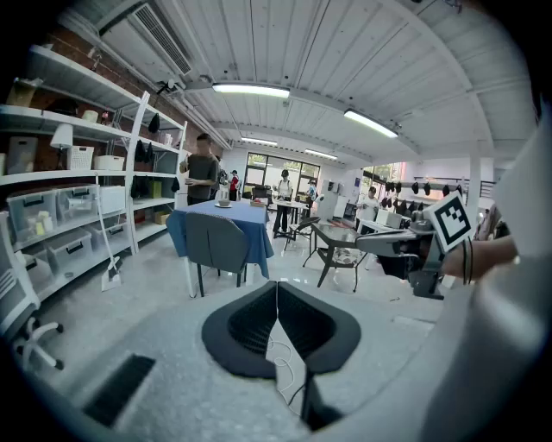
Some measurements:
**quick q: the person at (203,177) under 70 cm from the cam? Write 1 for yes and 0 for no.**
0

